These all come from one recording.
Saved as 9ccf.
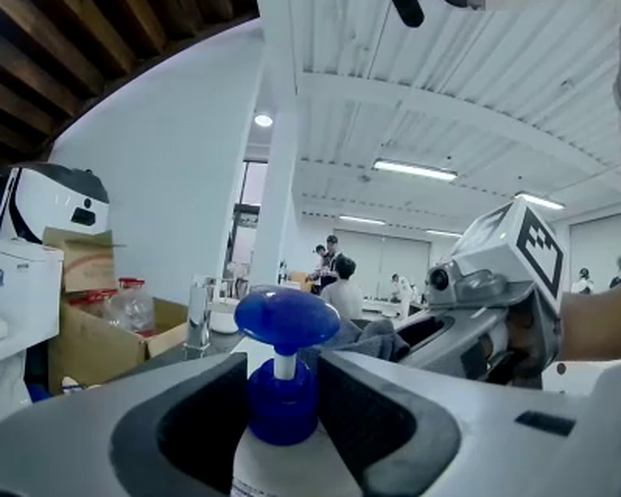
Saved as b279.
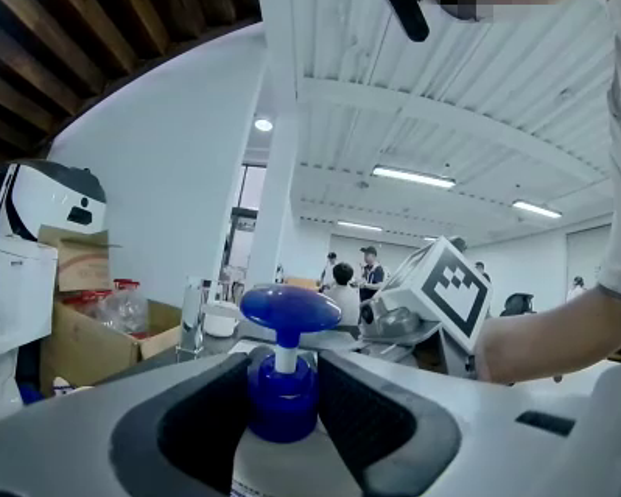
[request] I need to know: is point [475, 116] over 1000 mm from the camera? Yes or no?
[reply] Yes
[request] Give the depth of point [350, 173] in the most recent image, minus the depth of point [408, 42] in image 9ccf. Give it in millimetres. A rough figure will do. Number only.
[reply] 2445
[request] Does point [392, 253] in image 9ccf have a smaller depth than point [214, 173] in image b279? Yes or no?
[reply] No
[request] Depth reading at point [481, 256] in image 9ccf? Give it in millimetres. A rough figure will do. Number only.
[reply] 152
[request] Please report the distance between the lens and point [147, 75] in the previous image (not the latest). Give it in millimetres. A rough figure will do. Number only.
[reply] 1257
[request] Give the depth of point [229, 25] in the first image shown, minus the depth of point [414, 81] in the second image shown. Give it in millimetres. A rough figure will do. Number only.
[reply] -656
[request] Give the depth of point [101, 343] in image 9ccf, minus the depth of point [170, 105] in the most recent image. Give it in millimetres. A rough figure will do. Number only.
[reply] -650
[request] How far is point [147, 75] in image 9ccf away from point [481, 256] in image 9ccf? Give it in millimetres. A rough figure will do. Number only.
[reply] 2165
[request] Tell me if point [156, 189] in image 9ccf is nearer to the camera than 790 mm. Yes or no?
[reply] No
